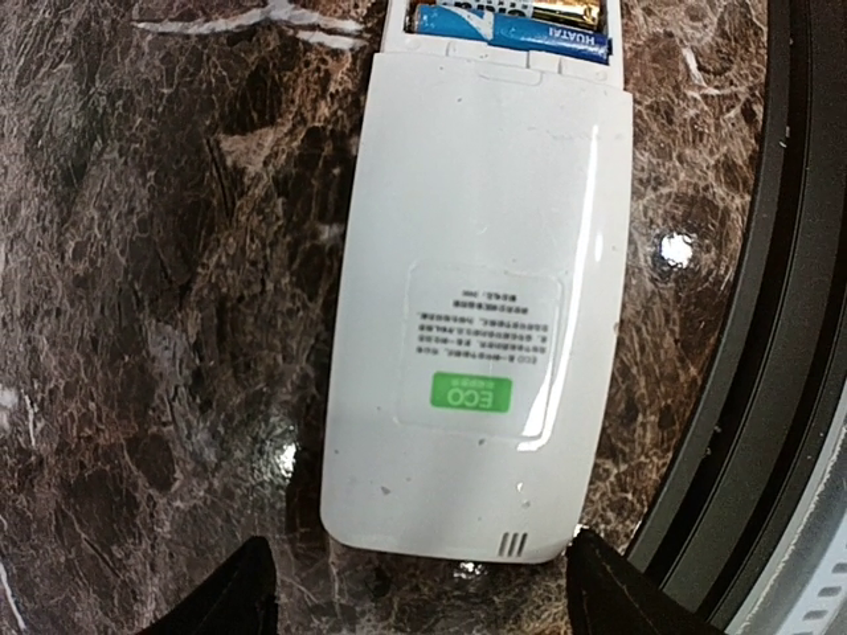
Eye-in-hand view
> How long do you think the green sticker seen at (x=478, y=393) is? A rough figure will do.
~15 millimetres.
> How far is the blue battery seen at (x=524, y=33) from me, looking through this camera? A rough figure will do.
~81 millimetres.
